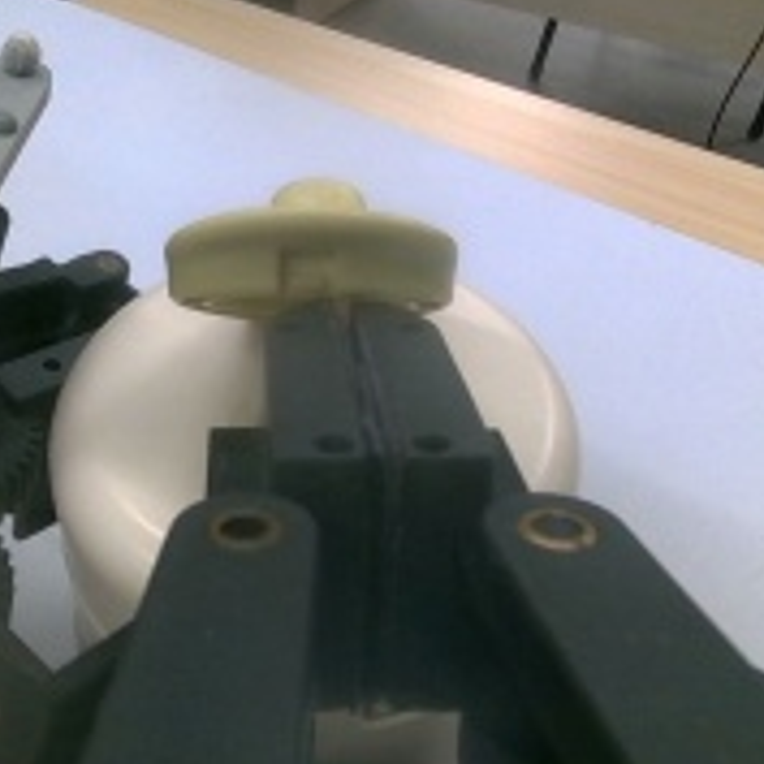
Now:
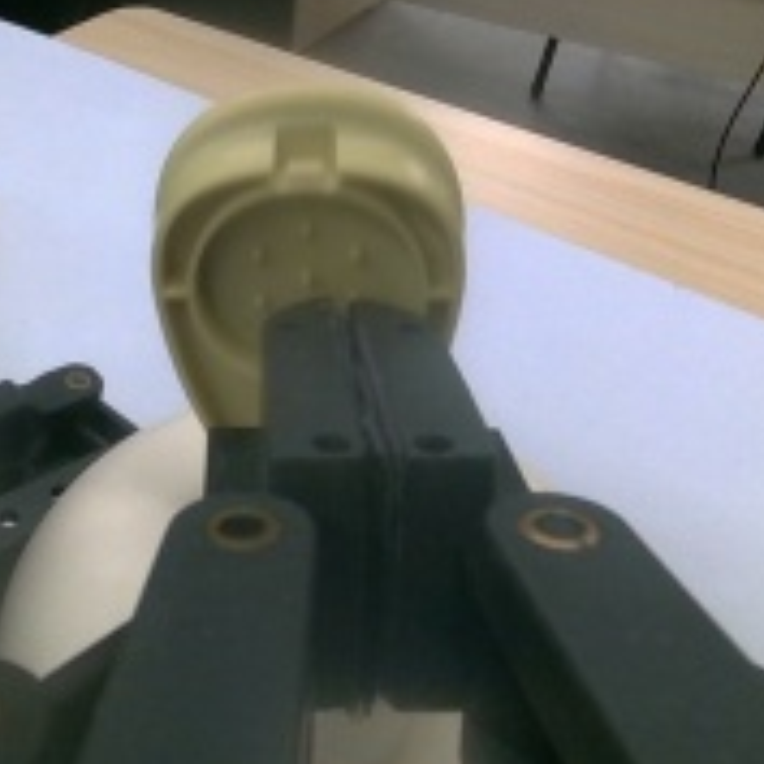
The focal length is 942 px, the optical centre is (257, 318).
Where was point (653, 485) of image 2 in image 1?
[626, 396]
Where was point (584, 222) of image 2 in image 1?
[571, 172]
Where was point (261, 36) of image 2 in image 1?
[266, 2]
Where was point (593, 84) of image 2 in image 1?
[592, 68]
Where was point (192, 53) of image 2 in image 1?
[198, 17]
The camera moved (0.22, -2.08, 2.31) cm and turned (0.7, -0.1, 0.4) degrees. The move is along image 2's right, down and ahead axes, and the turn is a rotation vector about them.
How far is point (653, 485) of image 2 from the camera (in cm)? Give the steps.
In image 1: (626, 396)
Lens distortion: small
Without the rotation = (626, 396) rotated by (-0.7, 0.1, -0.4) degrees = (629, 405)
Shift in y = 405 − 485 = -80 px
Pixels from centre = 405 − 318 = 87 px
Depth = (focal length × move down − pixels from centre × move ahead) ÷ shift = (942 × (-2.08) − 87 × 2.31) ÷ (-80) = (-1959.36 − 200.97) ÷ (-80) = -2160.33 ÷ (-80) = 27.0 cm
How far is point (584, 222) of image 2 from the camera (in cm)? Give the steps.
In image 1: (571, 172)
Lens distortion: small
Without the rotation = (571, 172) rotated by (-0.7, 0.1, -0.4) degrees = (571, 181)
Shift in y = 181 − 222 = -41 px
Pixels from centre = 181 − 318 = -137 px
Depth = (focal length × move down − pixels from centre × move ahead) ÷ shift = (942 × (-2.08) − (-137) × 2.31) ÷ (-41) = (-1959.36 − (-316.47)) ÷ (-41) = -1642.89 ÷ (-41) = 40.1 cm
